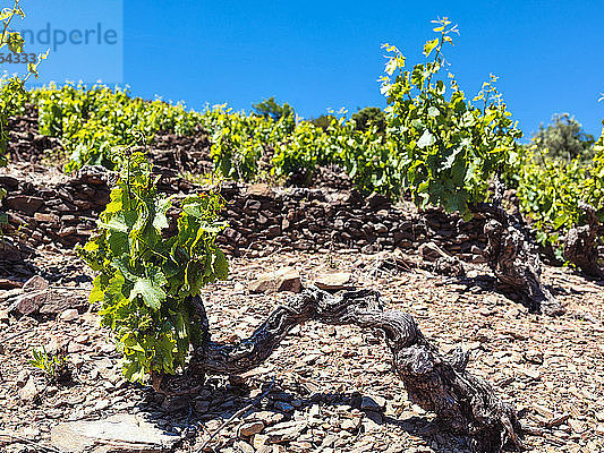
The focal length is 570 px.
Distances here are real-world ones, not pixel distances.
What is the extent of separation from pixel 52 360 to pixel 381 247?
4.16 m

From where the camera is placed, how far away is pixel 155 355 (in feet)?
10.2

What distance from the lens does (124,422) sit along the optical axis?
3.16m

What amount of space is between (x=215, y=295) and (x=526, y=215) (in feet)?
17.5

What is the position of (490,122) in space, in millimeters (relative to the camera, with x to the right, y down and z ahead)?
(2061, -1137, 6278)

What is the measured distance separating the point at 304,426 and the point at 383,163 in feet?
16.4

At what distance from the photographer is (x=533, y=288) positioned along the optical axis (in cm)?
587

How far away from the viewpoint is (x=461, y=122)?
5986 millimetres

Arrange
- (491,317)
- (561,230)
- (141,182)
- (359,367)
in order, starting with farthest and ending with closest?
(561,230) → (491,317) → (359,367) → (141,182)

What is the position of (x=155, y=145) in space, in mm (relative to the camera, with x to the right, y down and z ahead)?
(-2373, -1315, 9203)

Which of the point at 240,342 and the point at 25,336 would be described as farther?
the point at 25,336

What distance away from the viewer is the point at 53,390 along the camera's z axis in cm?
358

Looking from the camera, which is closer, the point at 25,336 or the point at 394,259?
the point at 25,336

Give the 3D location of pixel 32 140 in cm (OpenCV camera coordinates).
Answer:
(-431, -137, 904)

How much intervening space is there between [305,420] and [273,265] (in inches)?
126

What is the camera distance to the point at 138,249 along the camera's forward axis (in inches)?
119

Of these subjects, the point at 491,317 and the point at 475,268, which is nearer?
the point at 491,317

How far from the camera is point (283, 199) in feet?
22.8

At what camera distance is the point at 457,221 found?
24.1 ft

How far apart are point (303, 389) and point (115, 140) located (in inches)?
191

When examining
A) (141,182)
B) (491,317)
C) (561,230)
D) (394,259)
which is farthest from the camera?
(561,230)

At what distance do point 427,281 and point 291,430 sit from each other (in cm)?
325

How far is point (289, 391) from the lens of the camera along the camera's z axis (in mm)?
3503
